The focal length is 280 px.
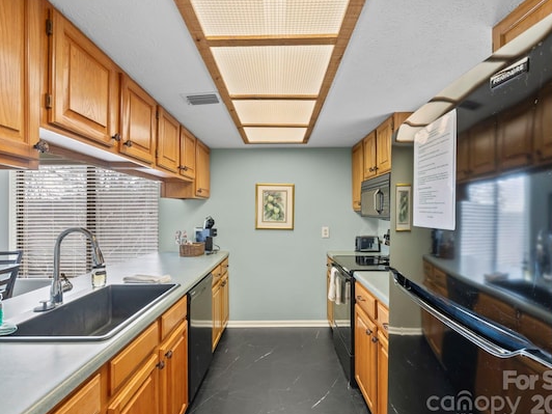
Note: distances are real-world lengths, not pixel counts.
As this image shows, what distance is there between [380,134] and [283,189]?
4.48ft

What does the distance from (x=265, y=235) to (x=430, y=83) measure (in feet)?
7.78

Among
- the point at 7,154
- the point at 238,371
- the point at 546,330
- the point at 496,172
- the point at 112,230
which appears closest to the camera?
the point at 546,330

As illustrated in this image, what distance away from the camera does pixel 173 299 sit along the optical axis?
62.7 inches

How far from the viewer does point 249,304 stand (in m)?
3.47

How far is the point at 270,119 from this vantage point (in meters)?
2.41

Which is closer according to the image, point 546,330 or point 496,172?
point 546,330

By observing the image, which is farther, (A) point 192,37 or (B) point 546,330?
(A) point 192,37

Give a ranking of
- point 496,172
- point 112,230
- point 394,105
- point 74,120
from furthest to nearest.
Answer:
point 112,230 > point 394,105 > point 74,120 > point 496,172

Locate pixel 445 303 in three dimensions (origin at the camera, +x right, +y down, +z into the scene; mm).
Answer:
(463, 264, 767)

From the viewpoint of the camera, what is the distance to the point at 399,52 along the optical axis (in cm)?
136

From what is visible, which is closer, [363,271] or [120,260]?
[363,271]

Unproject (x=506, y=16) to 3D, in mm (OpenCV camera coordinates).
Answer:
(891, -736, 1096)

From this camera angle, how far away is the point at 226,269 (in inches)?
130

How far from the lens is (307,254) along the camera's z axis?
3487mm

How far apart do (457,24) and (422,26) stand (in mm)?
136

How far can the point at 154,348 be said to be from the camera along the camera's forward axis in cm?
138

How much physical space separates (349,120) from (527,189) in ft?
6.60

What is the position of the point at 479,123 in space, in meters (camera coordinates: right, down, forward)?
(0.47, -0.19, 0.66)

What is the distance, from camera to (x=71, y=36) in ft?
3.88

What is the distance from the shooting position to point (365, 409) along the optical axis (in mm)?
1989

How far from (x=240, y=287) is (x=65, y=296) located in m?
2.13

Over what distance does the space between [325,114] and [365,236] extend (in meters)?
1.67
